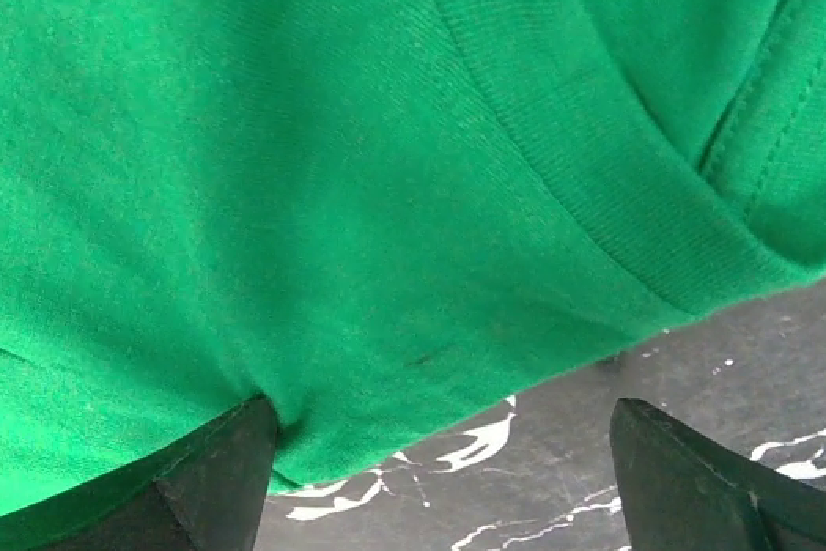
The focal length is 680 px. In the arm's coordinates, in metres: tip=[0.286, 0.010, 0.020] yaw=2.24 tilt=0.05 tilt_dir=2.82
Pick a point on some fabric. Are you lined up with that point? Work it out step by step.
Fabric: at (340, 175)
Going straight down, the gripper lands at: (442, 407)
Error right in the image ~ -0.015 m
Error up in the image ~ 0.059 m
Image right, in the arm's axes = (cos(yaw), sin(yaw)) = (cos(2.24), sin(2.24)) = (-0.620, 0.784)
Image up, in the arm's axes = (-sin(yaw), cos(yaw)) = (-0.784, -0.620)
Move = error right * image right + error up * image up = -0.015 * (-0.620, 0.784) + 0.059 * (-0.784, -0.620) = (-0.037, -0.048) m
New position = tip + move = (0.286, 0.010) + (-0.037, -0.048) = (0.249, -0.038) m
Length of the move = sqrt((-0.037)**2 + (-0.048)**2) = 0.061 m
Lined up (within 0.02 m)? 0.061 >= 0.02, so no
